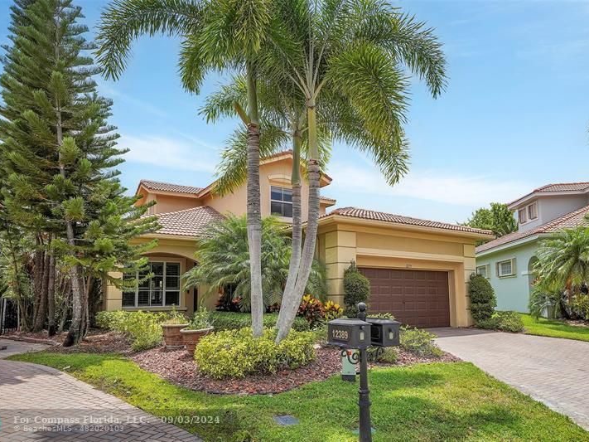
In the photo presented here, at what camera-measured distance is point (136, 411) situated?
5.77m

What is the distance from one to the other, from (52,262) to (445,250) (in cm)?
1396

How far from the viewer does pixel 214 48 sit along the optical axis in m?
7.41

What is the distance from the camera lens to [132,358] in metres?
9.46

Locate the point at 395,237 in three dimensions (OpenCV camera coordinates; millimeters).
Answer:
(3632, 597, 15329)

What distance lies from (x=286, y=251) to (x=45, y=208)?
6.75 metres

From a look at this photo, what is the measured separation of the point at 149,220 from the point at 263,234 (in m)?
3.47

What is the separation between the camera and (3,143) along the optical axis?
12.6 metres

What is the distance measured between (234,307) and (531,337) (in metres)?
9.59

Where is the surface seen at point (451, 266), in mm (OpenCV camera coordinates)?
(6204, 1797, 16793)

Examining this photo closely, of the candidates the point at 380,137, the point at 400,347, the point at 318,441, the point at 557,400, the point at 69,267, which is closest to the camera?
the point at 318,441

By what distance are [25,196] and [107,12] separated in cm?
529

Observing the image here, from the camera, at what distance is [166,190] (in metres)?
20.9

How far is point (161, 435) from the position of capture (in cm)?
486

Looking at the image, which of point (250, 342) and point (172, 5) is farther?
point (172, 5)

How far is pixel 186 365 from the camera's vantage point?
8210 millimetres

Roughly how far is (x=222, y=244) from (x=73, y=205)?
15.4 ft

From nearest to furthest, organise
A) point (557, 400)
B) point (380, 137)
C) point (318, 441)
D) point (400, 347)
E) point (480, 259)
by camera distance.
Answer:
1. point (318, 441)
2. point (557, 400)
3. point (380, 137)
4. point (400, 347)
5. point (480, 259)

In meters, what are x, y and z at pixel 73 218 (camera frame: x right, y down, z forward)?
(-5.64, -0.06, 10.98)

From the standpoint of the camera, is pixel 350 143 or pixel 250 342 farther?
pixel 350 143

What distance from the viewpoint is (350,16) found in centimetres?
894

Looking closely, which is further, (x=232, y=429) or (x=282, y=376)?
(x=282, y=376)

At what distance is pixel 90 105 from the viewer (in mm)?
12000
